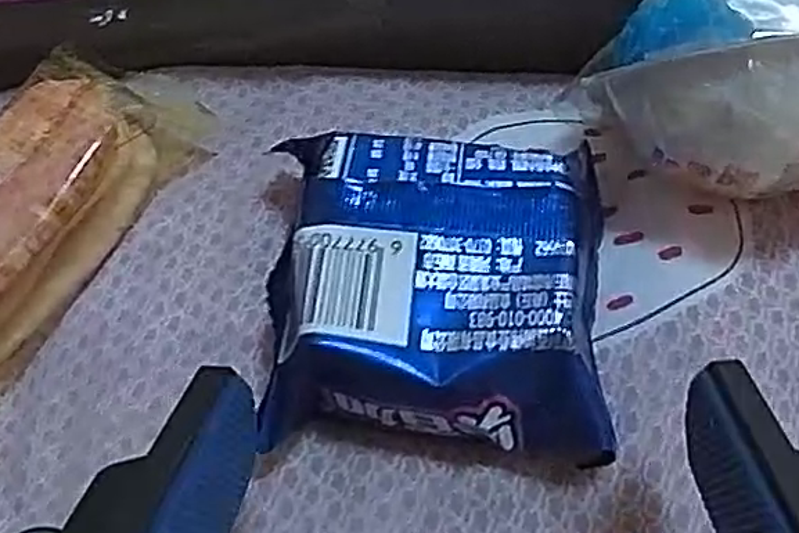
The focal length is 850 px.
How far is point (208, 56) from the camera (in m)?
0.21
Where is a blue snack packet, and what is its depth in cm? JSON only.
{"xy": [434, 276], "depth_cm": 14.4}
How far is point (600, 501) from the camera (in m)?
0.14
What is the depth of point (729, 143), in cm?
14.9
